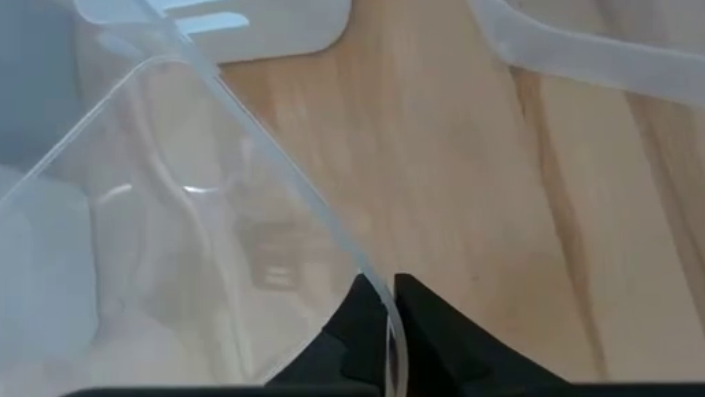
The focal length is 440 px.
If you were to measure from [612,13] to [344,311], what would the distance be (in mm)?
225

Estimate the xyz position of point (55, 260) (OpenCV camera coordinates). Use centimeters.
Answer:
(-19.3, 4.1, 28.5)

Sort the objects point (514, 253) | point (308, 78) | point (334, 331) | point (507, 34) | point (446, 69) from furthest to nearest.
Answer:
point (308, 78)
point (446, 69)
point (514, 253)
point (507, 34)
point (334, 331)

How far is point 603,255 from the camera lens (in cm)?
21.2

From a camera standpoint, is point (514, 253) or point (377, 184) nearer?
point (514, 253)

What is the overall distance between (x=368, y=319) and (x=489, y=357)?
0.073 ft

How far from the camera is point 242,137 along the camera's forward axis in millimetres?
290

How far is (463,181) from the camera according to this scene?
0.240 metres

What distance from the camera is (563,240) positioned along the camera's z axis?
21.9 centimetres

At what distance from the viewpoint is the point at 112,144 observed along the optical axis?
12.26 inches

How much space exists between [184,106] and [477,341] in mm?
283

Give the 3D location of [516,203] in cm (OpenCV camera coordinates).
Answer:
(8.5, 0.3, 22.9)

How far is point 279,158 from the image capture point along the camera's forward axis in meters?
0.281

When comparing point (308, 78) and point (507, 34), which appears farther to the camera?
point (308, 78)

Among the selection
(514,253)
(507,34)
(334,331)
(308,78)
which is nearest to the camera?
(334,331)

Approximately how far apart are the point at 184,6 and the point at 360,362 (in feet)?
0.710

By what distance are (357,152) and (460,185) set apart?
0.208ft

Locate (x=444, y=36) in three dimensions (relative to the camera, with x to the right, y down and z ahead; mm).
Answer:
(52, -91, 254)

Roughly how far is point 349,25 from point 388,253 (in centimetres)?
14.1

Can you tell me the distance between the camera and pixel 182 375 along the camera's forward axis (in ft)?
0.930

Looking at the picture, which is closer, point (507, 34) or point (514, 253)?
point (507, 34)

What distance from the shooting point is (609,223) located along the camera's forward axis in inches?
8.36

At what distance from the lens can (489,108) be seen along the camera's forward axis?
24.0 centimetres
